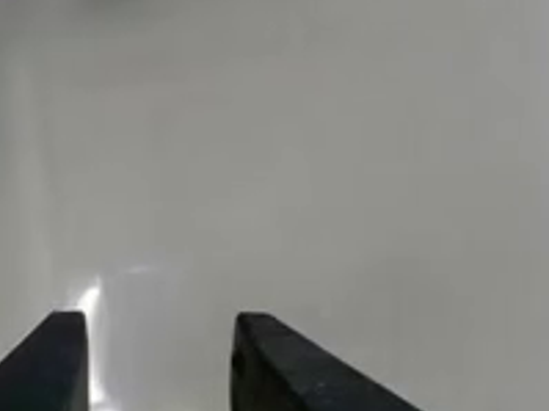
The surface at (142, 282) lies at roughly 36.6 cm from the camera.
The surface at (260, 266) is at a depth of 36.9 cm.
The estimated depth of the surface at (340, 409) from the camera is 8.3 cm.
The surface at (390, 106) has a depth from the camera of 38.1 cm.
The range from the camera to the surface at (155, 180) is 37.1 cm.
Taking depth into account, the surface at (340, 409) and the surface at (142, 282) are 28.9 cm apart.
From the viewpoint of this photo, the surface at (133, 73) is 37.7 cm away.
